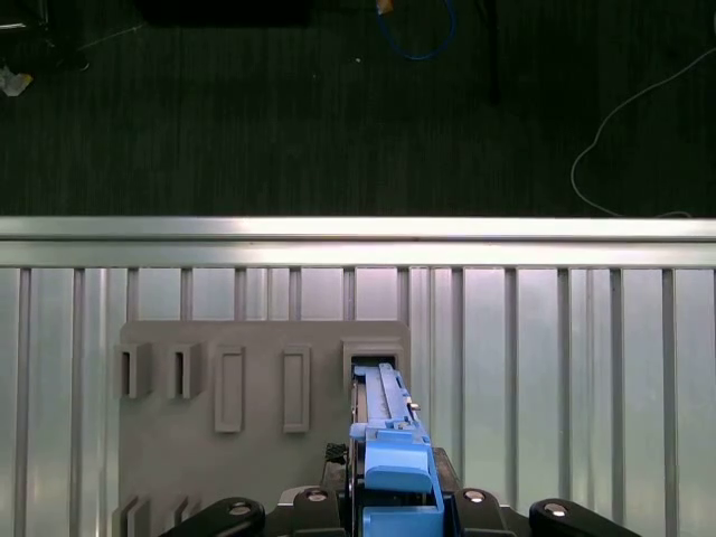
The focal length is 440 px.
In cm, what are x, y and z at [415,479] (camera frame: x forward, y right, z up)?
(11.2, 1.4, -5.2)

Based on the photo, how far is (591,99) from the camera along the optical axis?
1177 mm

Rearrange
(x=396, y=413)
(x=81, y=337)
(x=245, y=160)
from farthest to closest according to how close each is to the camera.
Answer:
1. (x=245, y=160)
2. (x=81, y=337)
3. (x=396, y=413)

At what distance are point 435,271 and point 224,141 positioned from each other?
0.98 meters

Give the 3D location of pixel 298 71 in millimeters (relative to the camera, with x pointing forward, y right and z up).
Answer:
(1155, -159, 533)

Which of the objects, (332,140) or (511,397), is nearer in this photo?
(511,397)

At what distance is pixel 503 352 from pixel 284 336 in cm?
16.1

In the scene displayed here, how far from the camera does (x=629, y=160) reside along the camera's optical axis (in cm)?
117.6

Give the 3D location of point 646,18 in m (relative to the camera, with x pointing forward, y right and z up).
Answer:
(1.191, 0.782, 0.696)

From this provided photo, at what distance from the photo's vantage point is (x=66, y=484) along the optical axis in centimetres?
31.8

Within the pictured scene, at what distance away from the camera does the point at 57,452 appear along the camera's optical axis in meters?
0.32

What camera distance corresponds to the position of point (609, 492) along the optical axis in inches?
12.80

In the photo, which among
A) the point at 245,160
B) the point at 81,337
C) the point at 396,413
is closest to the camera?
the point at 396,413

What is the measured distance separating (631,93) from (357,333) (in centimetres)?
125.4

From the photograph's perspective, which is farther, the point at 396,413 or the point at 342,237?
the point at 342,237

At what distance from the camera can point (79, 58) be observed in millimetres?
1143

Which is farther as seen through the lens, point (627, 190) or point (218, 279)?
point (627, 190)

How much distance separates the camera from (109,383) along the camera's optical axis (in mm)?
319

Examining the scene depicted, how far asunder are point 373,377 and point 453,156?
1033 millimetres

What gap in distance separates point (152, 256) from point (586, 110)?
4.008ft

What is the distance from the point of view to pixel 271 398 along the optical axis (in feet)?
1.02

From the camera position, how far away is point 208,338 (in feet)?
1.03

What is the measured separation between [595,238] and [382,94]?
951mm
